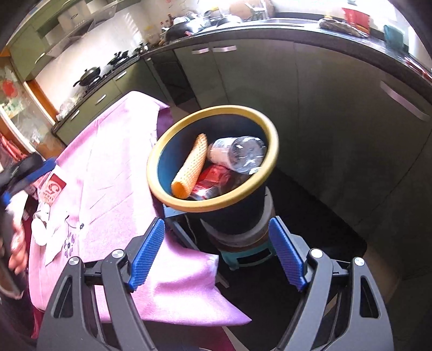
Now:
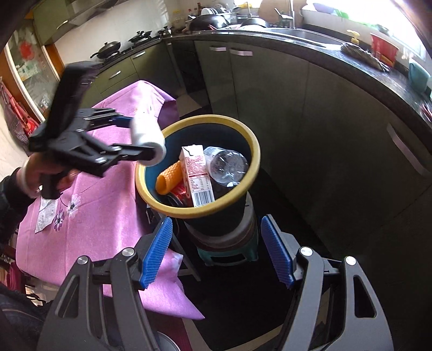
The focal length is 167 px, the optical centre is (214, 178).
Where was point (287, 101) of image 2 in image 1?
[280, 86]
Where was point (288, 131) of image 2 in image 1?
[286, 116]
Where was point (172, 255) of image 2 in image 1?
[207, 256]
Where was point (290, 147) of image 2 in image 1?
[292, 132]
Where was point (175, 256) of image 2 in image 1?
[210, 258]
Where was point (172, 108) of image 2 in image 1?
[167, 115]
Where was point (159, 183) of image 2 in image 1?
[174, 184]
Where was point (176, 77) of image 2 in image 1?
[161, 91]
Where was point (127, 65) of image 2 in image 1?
[111, 87]
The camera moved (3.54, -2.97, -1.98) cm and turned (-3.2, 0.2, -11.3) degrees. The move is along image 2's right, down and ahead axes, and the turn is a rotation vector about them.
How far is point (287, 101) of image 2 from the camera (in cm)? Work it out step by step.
Same point in image 1: (280, 86)
Lens distortion: too large to triangulate
Depth ≈ 45.8 cm
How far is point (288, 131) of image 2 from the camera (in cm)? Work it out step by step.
Same point in image 1: (286, 116)
Lens distortion: too large to triangulate
Depth ≈ 54.3 cm
